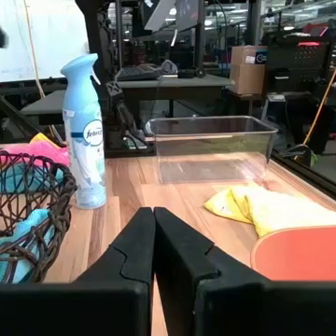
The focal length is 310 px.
Prompt: In the direction the gripper is pointing, how far off is the yellow towel near (x=280, y=207)? Tell me briefly.
Response: 31.6 cm.

Prompt: Need the left-right offset of the yellow towel near (x=280, y=207) wrt the fingertips. Tell me briefly.
Response: Best guess: 22.3 cm right.

Prompt: which way to nudge the arm for the light-blue spray bottle near (x=86, y=132), left or right
Answer in a sentence.
Response: Pretty sure it's left.

Prompt: gripper pushed 80 cm where it points... still short of the light-blue spray bottle near (x=86, y=132)? True or false?
Response: false

